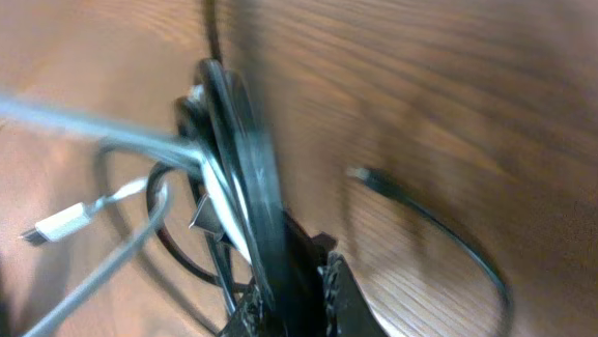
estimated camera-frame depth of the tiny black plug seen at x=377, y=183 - 20.3 cm
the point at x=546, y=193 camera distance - 15.7 cm
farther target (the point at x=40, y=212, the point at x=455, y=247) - the point at x=40, y=212
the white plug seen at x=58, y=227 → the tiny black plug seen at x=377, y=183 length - 39.8 cm
